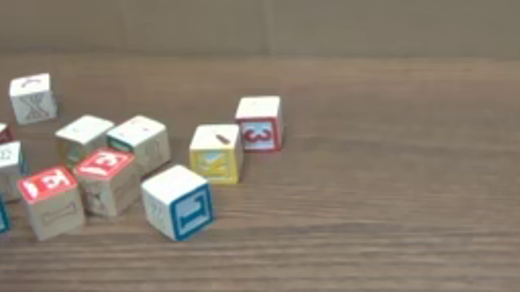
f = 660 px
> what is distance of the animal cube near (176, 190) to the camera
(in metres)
roughly 0.396 m
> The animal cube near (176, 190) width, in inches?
roughly 1.7 in
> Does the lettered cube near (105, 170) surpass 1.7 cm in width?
yes
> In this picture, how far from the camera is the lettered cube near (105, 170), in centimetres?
roughly 42.4 cm
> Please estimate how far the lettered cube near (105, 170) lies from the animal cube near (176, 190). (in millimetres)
roughly 60 mm
